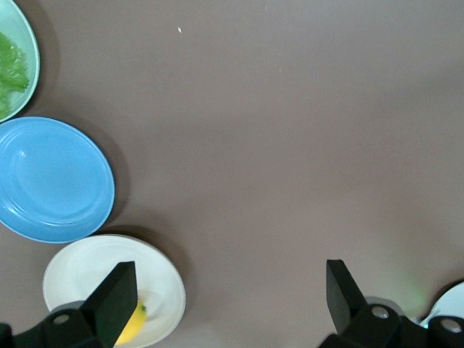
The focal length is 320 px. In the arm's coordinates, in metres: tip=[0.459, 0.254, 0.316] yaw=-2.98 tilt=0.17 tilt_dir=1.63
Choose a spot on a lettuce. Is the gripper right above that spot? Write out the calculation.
Lettuce: at (5, 61)
Spot straight below the gripper: (246, 129)
Error right in the image: about -0.314 m
Error up in the image: about 0.100 m
Image right, in the arm's axes = (cos(yaw), sin(yaw)) = (cos(-2.98), sin(-2.98)) = (-0.987, -0.161)
Image up, in the arm's axes = (-sin(yaw), cos(yaw)) = (0.161, -0.987)
Move = error right * image right + error up * image up = -0.314 * (-0.987, -0.161) + 0.100 * (0.161, -0.987) = (0.326, -0.048) m
Target = tip + move = (0.459, 0.254) + (0.326, -0.048) = (0.785, 0.206) m
Distance to move = sqrt(0.326^2 + (-0.048)^2) = 0.330 m
Lined up (within 0.02 m)? 0.330 >= 0.02, so no
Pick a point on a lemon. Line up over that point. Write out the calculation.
Lemon: at (132, 331)
Spot straight below the gripper: (246, 129)
Error right in the image: about -0.181 m
Error up in the image: about -0.307 m
Image right, in the arm's axes = (cos(yaw), sin(yaw)) = (cos(-2.98), sin(-2.98)) = (-0.987, -0.161)
Image up, in the arm's axes = (-sin(yaw), cos(yaw)) = (0.161, -0.987)
Move = error right * image right + error up * image up = -0.181 * (-0.987, -0.161) + (-0.307) * (0.161, -0.987) = (0.129, 0.332) m
Target = tip + move = (0.459, 0.254) + (0.129, 0.332) = (0.588, 0.586) m
Distance to move = sqrt(0.129^2 + 0.332^2) = 0.356 m
Lined up before the move (within 0.02 m)? 0.356 >= 0.02, so no
